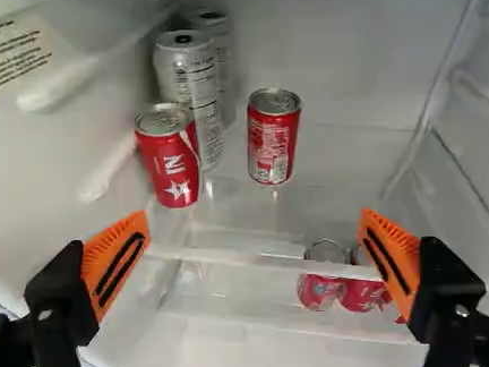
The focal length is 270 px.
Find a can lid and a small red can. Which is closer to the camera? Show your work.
Can lid: at (166, 118), depth ≈ 26.2 cm
Small red can: at (317, 290), depth ≈ 34.2 cm
Compare the depths: 26.2 < 34.2
Closer to the camera: can lid
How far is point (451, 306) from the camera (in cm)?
10.8
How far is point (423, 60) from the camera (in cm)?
37.6
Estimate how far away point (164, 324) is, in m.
0.406
